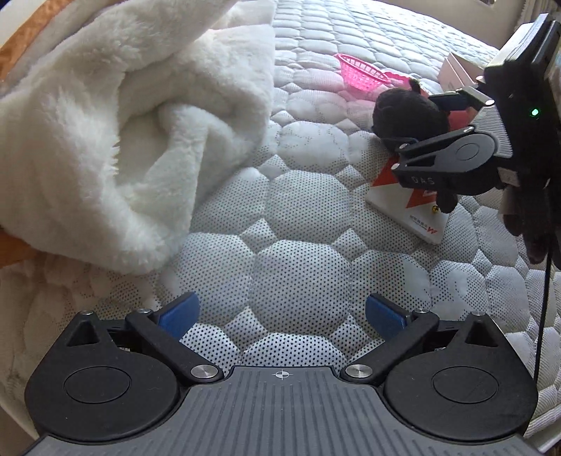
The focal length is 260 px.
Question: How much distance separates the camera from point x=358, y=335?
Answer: Maybe 16.9 centimetres.

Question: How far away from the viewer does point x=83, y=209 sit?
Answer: Maybe 9.8 centimetres.

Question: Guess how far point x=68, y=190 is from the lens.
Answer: Roughly 9.1 centimetres from the viewpoint.

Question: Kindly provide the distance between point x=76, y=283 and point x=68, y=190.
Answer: That's roughly 13.1 centimetres.

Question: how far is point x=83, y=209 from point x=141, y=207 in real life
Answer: It's about 5.5 centimetres.

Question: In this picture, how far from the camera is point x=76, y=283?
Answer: Estimated at 17.4 centimetres.

